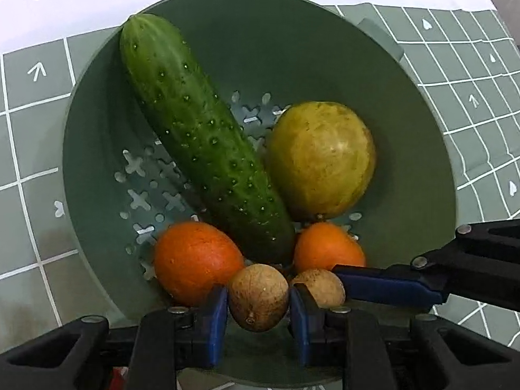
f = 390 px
[request] For a vector drawn from the cucumber to the green colander in image coordinates, does its horizontal component point right or left?
[reply] right
[request] Looking at a transparency of this image from its reverse side, is the green colander to the left or right?
[reply] left
[request] To close the gap between the cucumber and the large yellow-green fruit at <320, 160> by moving only the cucumber, which way should the arm slide it in the image, right or left?
[reply] right
